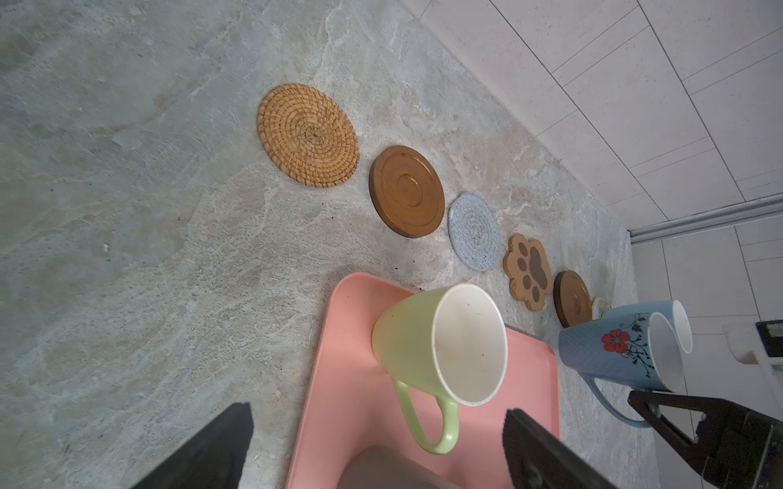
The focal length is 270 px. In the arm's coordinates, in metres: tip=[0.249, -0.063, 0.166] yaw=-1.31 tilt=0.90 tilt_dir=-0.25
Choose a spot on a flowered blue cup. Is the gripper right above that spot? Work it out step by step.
Flowered blue cup: pixel (610, 355)
Going straight down, the gripper lands at: (273, 376)
Offset right in the image ≈ 0.374 m
Offset up in the image ≈ 0.008 m
Image right, in the arm's axes = (cos(yaw), sin(yaw)) = (cos(-1.31), sin(-1.31)) = (0.258, -0.966)
Image up, in the arm's axes = (-sin(yaw), cos(yaw)) = (0.966, 0.258)
Move = offset right × image right + offset up × image up = 0.374 × (0.258, -0.966) + 0.008 × (0.966, 0.258) = (0.104, -0.359) m
Target = tip + move = (0.249, -0.063) + (0.104, -0.359) = (0.353, -0.422) m
Length of the move = √(0.104² + (-0.359)²) = 0.374 m
Lined up (within 0.02 m)? 0.374 ≥ 0.02, so no
